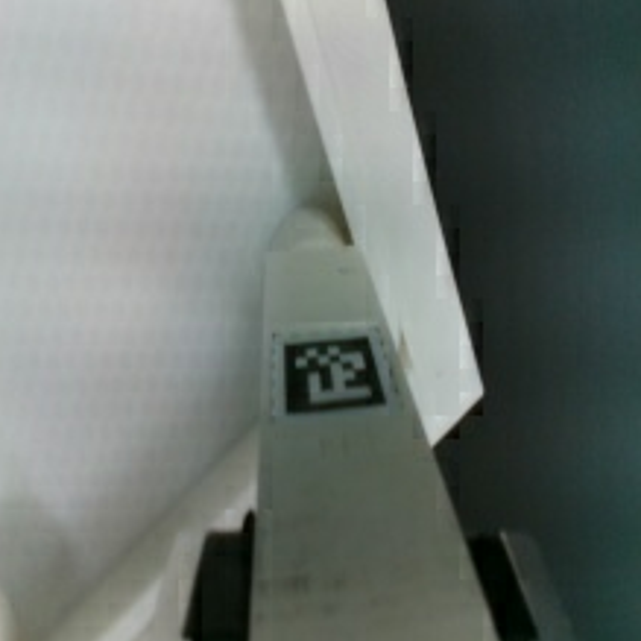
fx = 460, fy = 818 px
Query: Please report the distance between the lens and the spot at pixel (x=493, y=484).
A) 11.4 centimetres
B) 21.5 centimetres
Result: B
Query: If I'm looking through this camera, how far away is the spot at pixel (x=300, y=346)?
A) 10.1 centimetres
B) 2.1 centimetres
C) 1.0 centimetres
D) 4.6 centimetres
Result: A
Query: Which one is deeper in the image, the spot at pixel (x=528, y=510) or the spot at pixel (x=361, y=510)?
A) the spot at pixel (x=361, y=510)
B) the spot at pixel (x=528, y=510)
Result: B
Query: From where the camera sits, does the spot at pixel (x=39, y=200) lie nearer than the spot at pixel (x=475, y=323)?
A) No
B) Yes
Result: B
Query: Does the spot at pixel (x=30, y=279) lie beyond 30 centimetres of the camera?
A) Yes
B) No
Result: B
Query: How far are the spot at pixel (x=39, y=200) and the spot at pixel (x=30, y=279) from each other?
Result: 1.8 centimetres
